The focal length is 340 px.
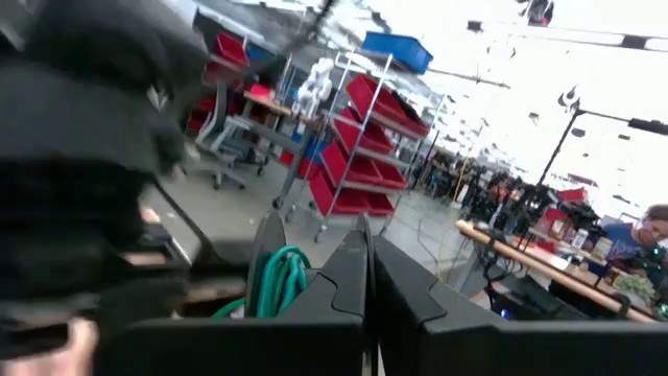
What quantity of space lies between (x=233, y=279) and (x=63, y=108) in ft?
0.39

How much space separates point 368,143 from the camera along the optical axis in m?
3.03

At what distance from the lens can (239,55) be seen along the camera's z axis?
4.18 m

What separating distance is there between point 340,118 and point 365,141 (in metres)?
0.30

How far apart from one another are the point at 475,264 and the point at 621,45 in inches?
74.91

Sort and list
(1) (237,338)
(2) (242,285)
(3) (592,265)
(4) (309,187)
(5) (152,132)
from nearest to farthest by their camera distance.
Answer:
(1) (237,338), (5) (152,132), (2) (242,285), (3) (592,265), (4) (309,187)

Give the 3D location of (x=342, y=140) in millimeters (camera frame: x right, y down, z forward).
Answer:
(65, -441, 3012)

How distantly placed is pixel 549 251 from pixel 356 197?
1.71m

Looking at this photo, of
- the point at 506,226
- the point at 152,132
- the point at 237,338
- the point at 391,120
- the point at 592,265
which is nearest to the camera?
the point at 237,338

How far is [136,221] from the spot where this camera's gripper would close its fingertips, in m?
0.11

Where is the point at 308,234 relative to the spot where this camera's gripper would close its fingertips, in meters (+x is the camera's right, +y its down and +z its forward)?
(-0.263, 0.396, 3.042)

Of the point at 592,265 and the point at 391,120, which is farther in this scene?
the point at 391,120

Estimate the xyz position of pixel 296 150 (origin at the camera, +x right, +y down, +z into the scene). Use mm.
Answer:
(-390, -395, 3414)

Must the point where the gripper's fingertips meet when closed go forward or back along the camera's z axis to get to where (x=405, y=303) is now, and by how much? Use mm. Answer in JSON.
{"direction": "back", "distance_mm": 43}

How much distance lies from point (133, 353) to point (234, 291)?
0.18 m

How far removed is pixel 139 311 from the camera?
5.81 inches

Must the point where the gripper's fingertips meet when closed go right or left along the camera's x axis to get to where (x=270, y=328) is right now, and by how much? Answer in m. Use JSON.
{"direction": "left", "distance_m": 0.017}

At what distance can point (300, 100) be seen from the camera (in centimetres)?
333.4

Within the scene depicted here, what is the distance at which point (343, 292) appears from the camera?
2.63 inches

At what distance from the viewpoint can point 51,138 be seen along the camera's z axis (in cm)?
11.2

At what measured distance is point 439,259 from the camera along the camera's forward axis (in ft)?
11.91

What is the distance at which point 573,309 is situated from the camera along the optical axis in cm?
187.5

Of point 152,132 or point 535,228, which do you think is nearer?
point 152,132

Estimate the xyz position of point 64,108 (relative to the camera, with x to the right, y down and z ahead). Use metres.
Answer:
(-0.096, -0.029, 0.117)

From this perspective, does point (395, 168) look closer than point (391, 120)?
No

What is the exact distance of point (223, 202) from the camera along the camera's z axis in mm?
3074

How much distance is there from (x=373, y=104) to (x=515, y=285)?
68.02 inches
